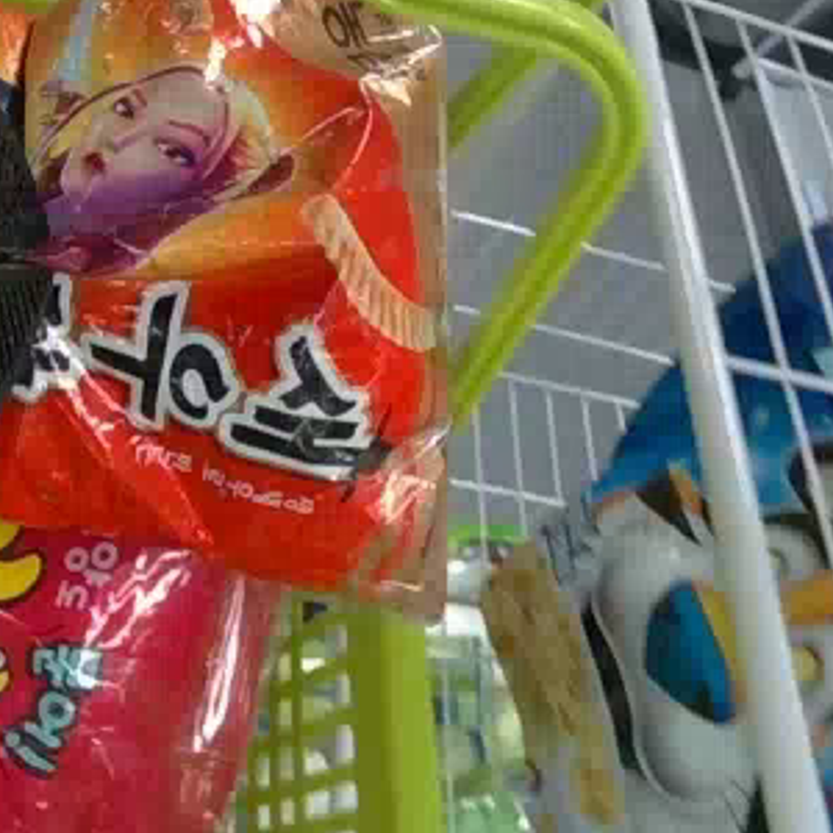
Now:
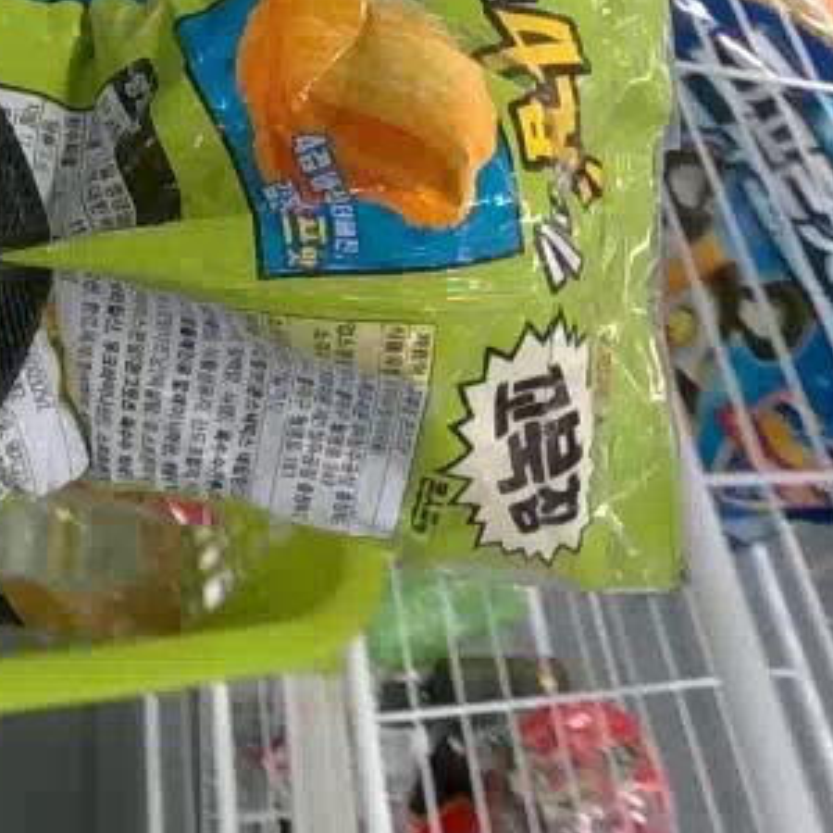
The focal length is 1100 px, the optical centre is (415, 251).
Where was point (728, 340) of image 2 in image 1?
out of view
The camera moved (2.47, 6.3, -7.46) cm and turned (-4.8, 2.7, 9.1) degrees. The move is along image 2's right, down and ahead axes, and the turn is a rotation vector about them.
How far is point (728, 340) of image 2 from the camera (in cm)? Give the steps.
Same point in image 1: out of view, so can't triangulate
Estimated depth ~ 47.5 cm
